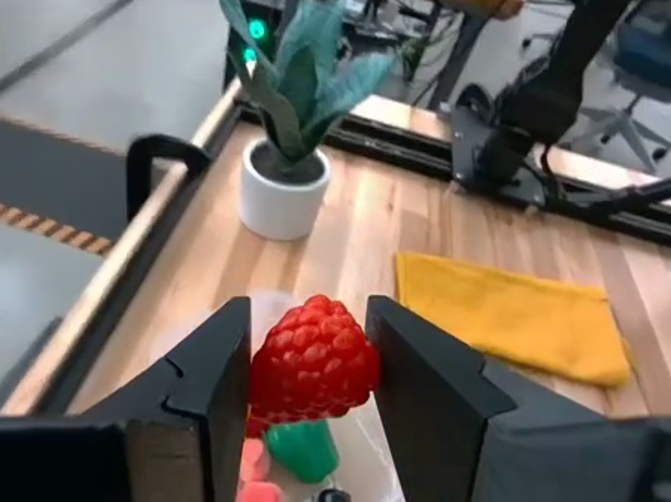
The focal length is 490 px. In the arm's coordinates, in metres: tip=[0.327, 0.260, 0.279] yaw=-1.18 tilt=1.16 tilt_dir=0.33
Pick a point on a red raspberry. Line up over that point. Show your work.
Red raspberry: pixel (312, 356)
Going straight down, the gripper lands at: (317, 322)
Gap right in the picture ≈ -0.004 m
Gap up in the picture ≈ -0.015 m
Picture right, in the arm's axes = (cos(yaw), sin(yaw)) = (cos(-1.18), sin(-1.18)) = (0.381, -0.925)
Picture up, in the arm's axes = (-sin(yaw), cos(yaw)) = (0.925, 0.381)
Move = gap right · picture right + gap up · picture up = -0.004 · (0.381, -0.925) + (-0.015) · (0.925, 0.381) = (-0.015, -0.002) m
Target = tip + move = (0.327, 0.260) + (-0.015, -0.002) = (0.312, 0.258) m
Length of the move = √((-0.015)² + (-0.002)²) = 0.015 m
Lined up already (within 0.02 m)? 0.015 < 0.02, so yes
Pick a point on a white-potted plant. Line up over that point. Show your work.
White-potted plant: pixel (285, 189)
Going straight down, the gripper lands at: (317, 322)
Gap right in the picture ≈ 0.032 m (measured in the arm's xy plane; from this camera angle, the point appears left of the landing spot)
Gap up in the picture ≈ 0.327 m
Picture right, in the arm's axes = (cos(yaw), sin(yaw)) = (cos(-1.18), sin(-1.18)) = (0.381, -0.925)
Picture up, in the arm's axes = (-sin(yaw), cos(yaw)) = (0.925, 0.381)
Move = gap right · picture right + gap up · picture up = 0.032 · (0.381, -0.925) + 0.327 · (0.925, 0.381) = (0.315, 0.095) m
Target = tip + move = (0.327, 0.260) + (0.315, 0.095) = (0.642, 0.355) m
Length of the move = √(0.315² + 0.095²) = 0.329 m
Lined up already (within 0.02 m)? 0.329 ≥ 0.02, so no
